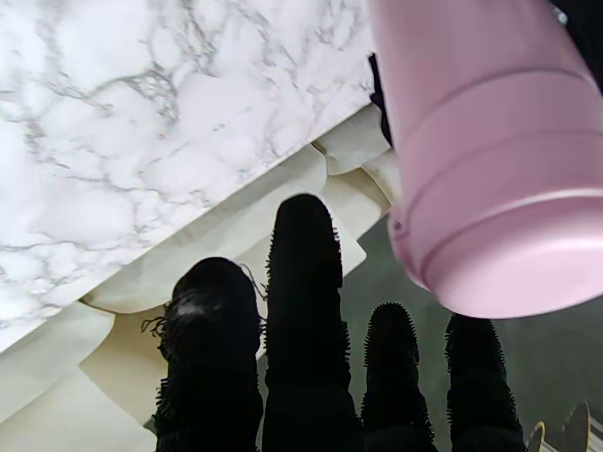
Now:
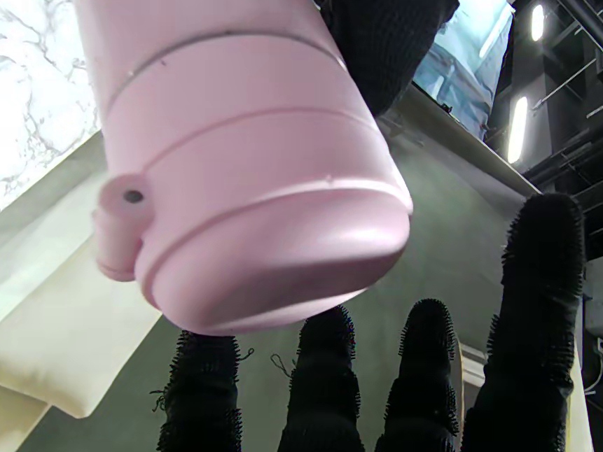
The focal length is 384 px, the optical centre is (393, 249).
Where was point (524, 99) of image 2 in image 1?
out of view
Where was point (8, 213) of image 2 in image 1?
[231, 198]
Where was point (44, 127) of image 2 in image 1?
[277, 136]
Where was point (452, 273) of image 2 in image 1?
[593, 338]
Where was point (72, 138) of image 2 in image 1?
[291, 148]
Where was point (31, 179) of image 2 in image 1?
[258, 174]
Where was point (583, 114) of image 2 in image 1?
out of view
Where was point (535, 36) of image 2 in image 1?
out of view
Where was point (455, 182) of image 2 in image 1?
out of view
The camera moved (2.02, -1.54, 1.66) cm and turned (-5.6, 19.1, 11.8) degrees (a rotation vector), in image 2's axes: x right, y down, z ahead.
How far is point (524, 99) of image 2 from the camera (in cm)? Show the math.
Match in image 1: out of view, so can't triangulate
Depth by eye ≈ 332.5 cm
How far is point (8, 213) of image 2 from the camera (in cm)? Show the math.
Match in image 1: (231, 198)
Lens distortion: too large to triangulate
Depth by eye ≈ 48.6 cm
